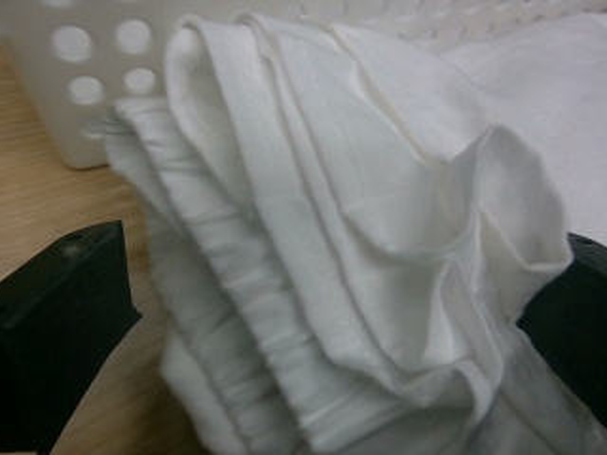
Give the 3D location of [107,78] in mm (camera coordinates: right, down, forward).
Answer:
(-54, -41, 110)

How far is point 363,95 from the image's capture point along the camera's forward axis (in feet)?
0.290

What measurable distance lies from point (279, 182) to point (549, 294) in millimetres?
54

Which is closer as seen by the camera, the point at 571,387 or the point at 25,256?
the point at 571,387

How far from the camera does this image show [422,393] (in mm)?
66

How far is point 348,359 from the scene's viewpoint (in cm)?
6.6

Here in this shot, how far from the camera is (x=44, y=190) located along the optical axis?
5.31 inches

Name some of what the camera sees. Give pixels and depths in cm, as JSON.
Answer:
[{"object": "cloth", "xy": [334, 217], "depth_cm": 7.3}]

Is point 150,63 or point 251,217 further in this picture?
point 150,63

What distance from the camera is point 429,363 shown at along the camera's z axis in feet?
0.218

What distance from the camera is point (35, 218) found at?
129mm

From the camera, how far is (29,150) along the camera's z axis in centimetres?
14.1

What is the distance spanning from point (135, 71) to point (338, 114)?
6.5 centimetres

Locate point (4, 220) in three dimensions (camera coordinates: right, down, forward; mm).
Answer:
(-96, -2, 127)

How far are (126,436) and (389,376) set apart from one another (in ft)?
0.257

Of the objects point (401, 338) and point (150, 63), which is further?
point (150, 63)

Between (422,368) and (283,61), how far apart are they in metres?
0.063

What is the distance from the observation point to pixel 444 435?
0.069 meters
